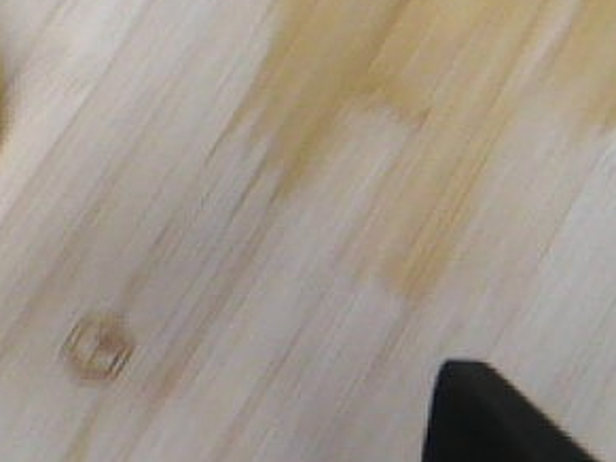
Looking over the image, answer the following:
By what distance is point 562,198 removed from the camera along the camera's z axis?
0.871 feet

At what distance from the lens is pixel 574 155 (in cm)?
26.8

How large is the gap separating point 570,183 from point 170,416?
113mm

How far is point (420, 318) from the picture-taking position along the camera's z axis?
260 millimetres

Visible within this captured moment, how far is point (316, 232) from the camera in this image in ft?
0.86

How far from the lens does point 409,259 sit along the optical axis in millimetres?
262

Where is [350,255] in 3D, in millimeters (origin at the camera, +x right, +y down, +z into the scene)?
(10, 6, 262)

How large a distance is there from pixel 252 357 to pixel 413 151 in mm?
65

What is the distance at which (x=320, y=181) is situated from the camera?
0.871 feet

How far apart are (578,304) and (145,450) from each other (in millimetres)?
109

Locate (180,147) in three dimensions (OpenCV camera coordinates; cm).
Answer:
(-3.3, -2.1, 26.7)

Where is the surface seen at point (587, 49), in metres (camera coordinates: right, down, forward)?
(0.071, -0.046, 0.273)

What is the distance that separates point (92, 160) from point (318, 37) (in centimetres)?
6.8

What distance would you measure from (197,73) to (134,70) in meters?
0.02

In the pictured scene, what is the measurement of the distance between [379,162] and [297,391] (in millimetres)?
60

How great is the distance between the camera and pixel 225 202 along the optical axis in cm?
26.4

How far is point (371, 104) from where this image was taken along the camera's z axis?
26.9 centimetres

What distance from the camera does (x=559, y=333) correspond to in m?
0.26
